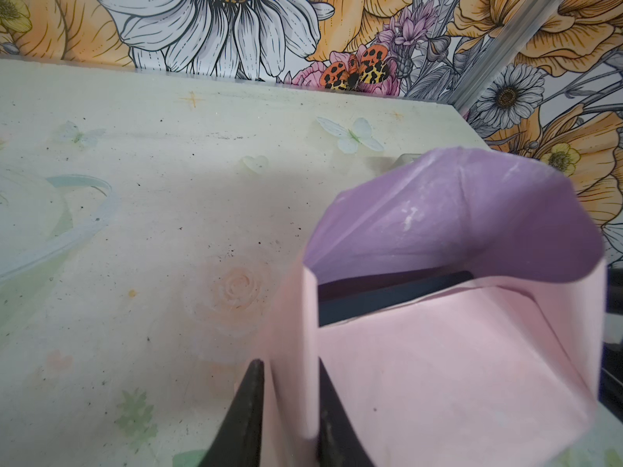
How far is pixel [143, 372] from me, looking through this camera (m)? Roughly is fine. The depth is 0.18 metres.
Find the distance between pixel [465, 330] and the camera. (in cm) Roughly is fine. It's about 13 centimetres away.
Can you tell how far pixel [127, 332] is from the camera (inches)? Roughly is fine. 8 inches, roughly.
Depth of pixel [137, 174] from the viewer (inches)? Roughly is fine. Estimated at 10 inches.
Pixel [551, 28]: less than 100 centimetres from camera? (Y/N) Y.
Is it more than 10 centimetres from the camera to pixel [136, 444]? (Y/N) Y.
